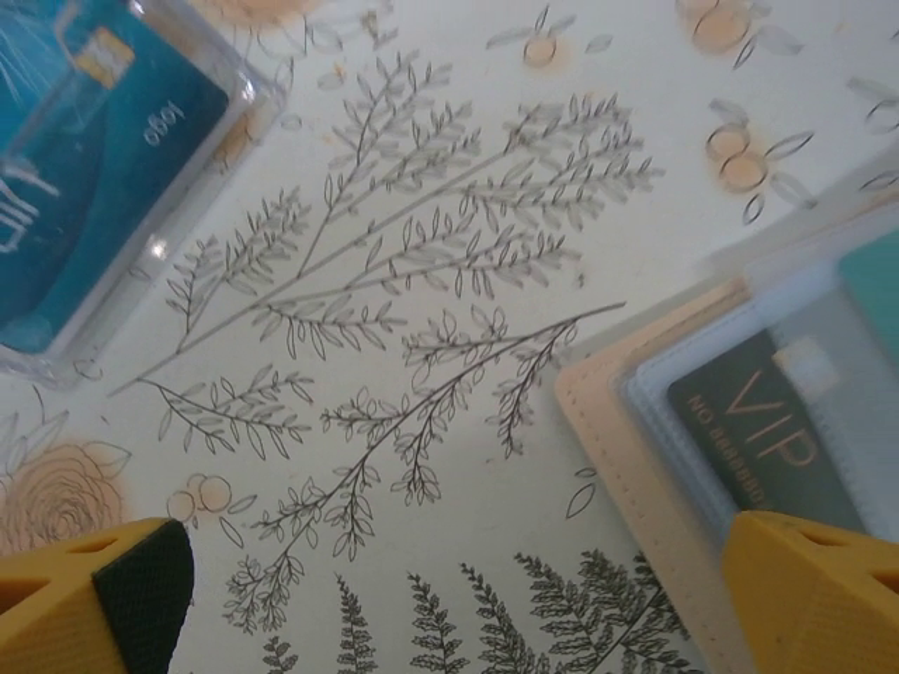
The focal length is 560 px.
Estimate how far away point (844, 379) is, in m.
0.105
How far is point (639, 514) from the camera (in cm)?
12.0
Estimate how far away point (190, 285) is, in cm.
15.3
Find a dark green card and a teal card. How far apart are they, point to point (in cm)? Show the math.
Dark green card: pixel (745, 414), depth ≈ 10.9 cm
Teal card: pixel (868, 270), depth ≈ 10.6 cm
Difference in the image plane ≈ 3.6 cm
Depth difference = 10.9 - 10.6 = 0.3 cm
Distance = √(difference in the image plane² + depth difference²) = √(3.6² + 0.3²) = 3.6 cm
